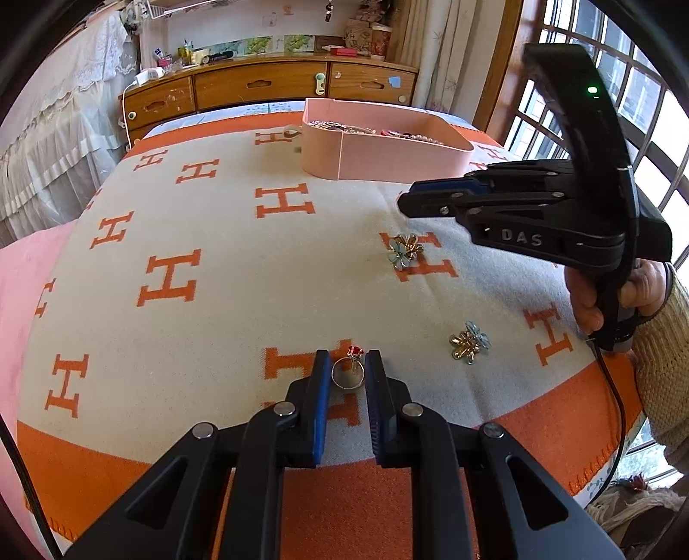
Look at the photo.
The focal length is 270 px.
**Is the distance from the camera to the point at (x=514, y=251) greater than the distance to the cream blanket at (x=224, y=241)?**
no

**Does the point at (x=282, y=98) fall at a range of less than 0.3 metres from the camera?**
no

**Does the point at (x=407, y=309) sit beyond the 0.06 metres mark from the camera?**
yes

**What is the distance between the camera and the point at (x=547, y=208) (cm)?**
9.0 centimetres

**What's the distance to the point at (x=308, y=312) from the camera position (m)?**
0.145 metres

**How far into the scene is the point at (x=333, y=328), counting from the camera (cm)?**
14.1 centimetres

